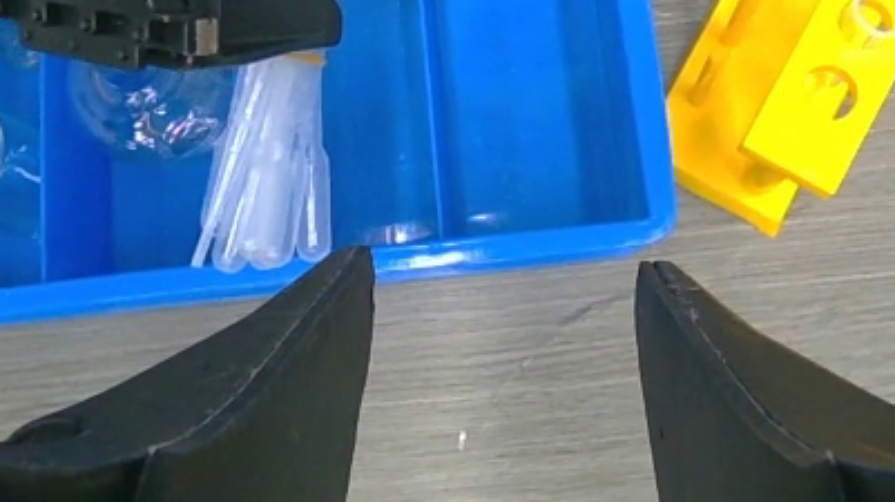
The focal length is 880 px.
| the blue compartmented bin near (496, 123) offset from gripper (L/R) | 0.008 m to the left |
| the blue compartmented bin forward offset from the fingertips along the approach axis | 0.211 m |
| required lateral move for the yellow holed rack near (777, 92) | right |
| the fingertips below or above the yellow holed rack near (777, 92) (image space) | below |
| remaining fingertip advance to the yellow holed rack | 0.157 m |
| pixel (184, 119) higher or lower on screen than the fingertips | higher |
